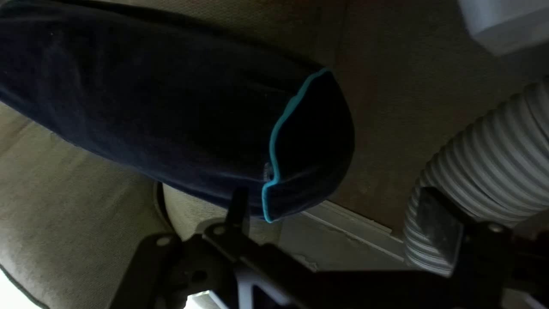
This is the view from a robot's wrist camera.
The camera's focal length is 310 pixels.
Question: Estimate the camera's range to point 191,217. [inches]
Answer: Close to 21.0 in.

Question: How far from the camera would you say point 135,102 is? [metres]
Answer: Maybe 0.253 m.

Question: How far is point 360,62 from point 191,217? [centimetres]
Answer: I'd say 71.2 cm.

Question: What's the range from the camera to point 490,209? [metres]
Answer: Depth: 0.367 m.

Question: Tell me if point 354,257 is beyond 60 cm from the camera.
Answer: yes

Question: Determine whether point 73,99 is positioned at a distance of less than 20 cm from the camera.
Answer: no

